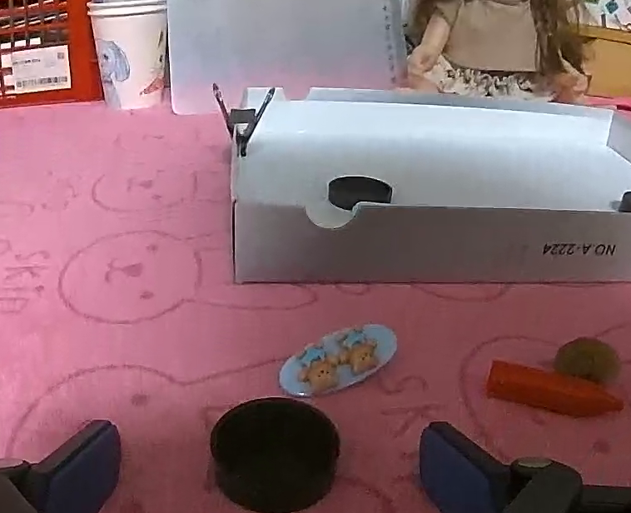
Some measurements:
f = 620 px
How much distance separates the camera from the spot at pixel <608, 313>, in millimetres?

Close to 247 millimetres.

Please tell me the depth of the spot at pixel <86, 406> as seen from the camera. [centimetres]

18.2 centimetres from the camera.

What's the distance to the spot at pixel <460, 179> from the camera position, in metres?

0.375 metres from the camera.

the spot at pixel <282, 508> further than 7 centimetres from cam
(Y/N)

Y

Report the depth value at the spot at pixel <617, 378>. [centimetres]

Maybe 19.2 centimetres.

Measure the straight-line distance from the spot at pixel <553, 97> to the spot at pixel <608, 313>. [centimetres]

That's roughly 39.6 centimetres.

